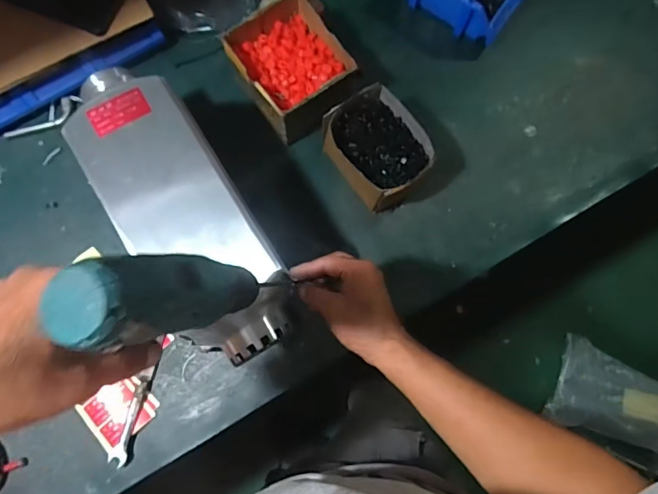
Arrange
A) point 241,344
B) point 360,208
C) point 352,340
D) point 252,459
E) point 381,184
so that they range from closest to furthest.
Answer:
point 352,340 → point 241,344 → point 381,184 → point 360,208 → point 252,459

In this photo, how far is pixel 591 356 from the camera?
4.533ft

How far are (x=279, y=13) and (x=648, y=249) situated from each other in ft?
4.395

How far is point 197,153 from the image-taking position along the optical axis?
0.528 metres

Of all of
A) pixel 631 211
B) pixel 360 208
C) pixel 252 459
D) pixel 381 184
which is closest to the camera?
pixel 381 184

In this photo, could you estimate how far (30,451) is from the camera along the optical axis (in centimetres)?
65.7

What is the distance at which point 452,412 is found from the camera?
0.409m

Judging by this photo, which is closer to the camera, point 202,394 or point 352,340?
point 352,340

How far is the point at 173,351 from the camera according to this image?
2.230ft

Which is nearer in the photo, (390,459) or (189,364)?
(390,459)

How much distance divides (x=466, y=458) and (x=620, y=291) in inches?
50.17

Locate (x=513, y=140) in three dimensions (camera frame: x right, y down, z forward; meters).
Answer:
(0.296, -0.171, 0.755)

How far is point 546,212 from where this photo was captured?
73.1cm

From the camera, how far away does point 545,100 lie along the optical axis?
2.512 feet

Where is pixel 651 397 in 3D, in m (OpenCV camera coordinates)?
(0.912, 0.426, 1.334)

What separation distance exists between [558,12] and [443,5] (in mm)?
197

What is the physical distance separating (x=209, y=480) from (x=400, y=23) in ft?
4.023

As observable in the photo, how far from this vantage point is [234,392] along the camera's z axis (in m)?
0.670

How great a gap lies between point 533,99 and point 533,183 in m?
0.142

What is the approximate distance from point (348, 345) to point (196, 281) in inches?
8.49

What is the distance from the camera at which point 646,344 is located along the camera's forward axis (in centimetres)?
145.9

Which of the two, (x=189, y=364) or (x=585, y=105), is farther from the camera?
(x=585, y=105)

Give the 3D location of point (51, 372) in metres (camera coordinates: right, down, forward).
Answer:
(-0.149, 0.067, 0.253)
